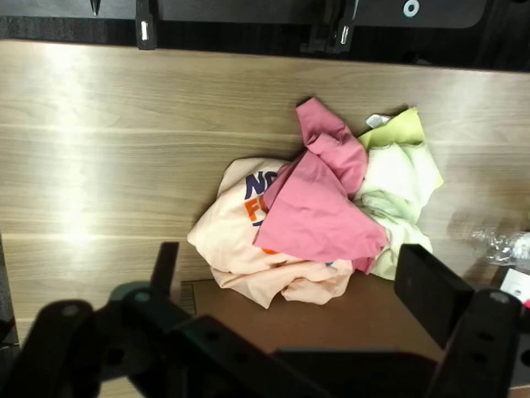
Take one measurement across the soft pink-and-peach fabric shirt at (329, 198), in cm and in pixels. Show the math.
Real size ≈ 20.1 cm
Opposite edges: (314, 260), (348, 127)
Apparent size = √((348 - 314)² + (260 - 127)²) = 137 px
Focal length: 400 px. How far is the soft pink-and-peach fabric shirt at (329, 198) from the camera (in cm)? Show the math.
Distance = focal length × real size / apparent size = 400 × 20.1 / 137 = 58.7 cm
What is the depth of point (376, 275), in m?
0.706
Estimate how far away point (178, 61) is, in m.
0.536
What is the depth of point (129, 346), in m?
0.113
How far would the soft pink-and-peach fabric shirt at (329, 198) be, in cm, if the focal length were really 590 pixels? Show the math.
Distance = focal length × real size / apparent size = 590 × 20.1 / 137 = 86.6 cm
